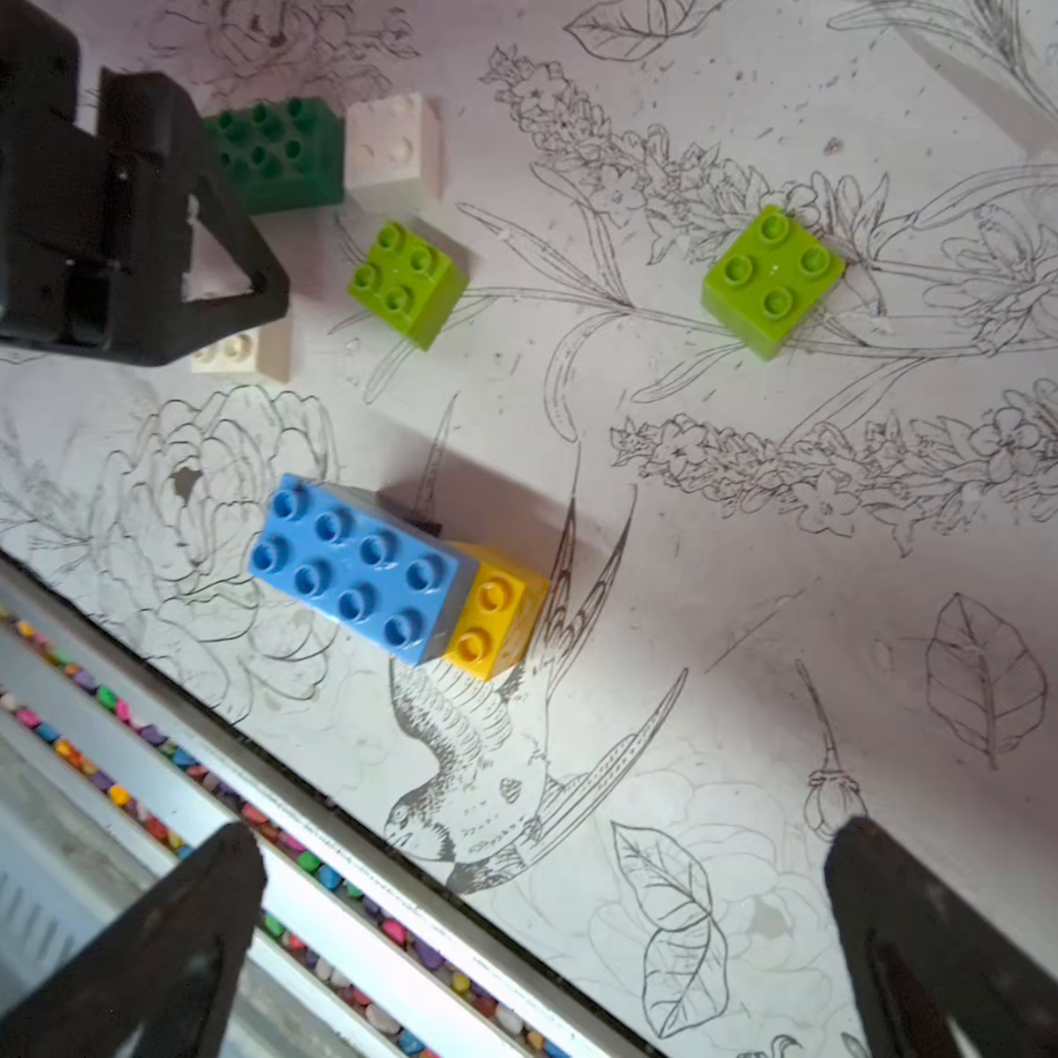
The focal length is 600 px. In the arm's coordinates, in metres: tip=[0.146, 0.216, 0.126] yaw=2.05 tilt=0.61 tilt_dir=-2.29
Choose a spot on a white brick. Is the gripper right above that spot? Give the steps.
White brick: pixel (390, 126)
Spot straight below the gripper: (630, 707)
Gap right in the image ≈ -0.086 m
Gap up in the image ≈ 0.203 m
Image right, in the arm's axes = (cos(yaw), sin(yaw)) = (cos(2.05), sin(2.05)) = (-0.461, 0.887)
Image up, in the arm's axes = (-sin(yaw), cos(yaw)) = (-0.887, -0.461)
Move = gap right × image right + gap up × image up = -0.086 × (-0.461, 0.887) + 0.203 × (-0.887, -0.461) = (-0.140, -0.170) m
New position = tip + move = (0.146, 0.216) + (-0.140, -0.170) = (0.006, 0.046) m
Length of the move = √((-0.140)² + (-0.170)²) = 0.220 m
Lined up (within 0.02 m)? 0.220 ≥ 0.02, so no
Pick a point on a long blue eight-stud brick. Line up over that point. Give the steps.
Long blue eight-stud brick: pixel (337, 553)
Spot straight below the gripper: (630, 707)
Gap right in the image ≈ -0.079 m
Gap up in the image ≈ 0.049 m
Image right, in the arm's axes = (cos(yaw), sin(yaw)) = (cos(2.05), sin(2.05)) = (-0.461, 0.887)
Image up, in the arm's axes = (-sin(yaw), cos(yaw)) = (-0.887, -0.461)
Move = gap right × image right + gap up × image up = -0.079 × (-0.461, 0.887) + 0.049 × (-0.887, -0.461) = (-0.007, -0.093) m
New position = tip + move = (0.146, 0.216) + (-0.007, -0.093) = (0.139, 0.123) m
Length of the move = √((-0.007)² + (-0.093)²) = 0.093 m
Lined up to begin with (within 0.02 m)? 0.093 ≥ 0.02, so no
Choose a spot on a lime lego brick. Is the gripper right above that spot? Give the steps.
Lime lego brick: pixel (778, 270)
Spot straight below the gripper: (630, 707)
Gap right in the image ≈ 0.051 m
Gap up in the image ≈ 0.135 m
Image right, in the arm's axes = (cos(yaw), sin(yaw)) = (cos(2.05), sin(2.05)) = (-0.461, 0.887)
Image up, in the arm's axes = (-sin(yaw), cos(yaw)) = (-0.887, -0.461)
Move = gap right × image right + gap up × image up = 0.051 × (-0.461, 0.887) + 0.135 × (-0.887, -0.461) = (-0.143, -0.017) m
New position = tip + move = (0.146, 0.216) + (-0.143, -0.017) = (0.003, 0.199) m
Length of the move = √((-0.143)² + (-0.017)²) = 0.144 m
Lined up (within 0.02 m)? 0.144 ≥ 0.02, so no
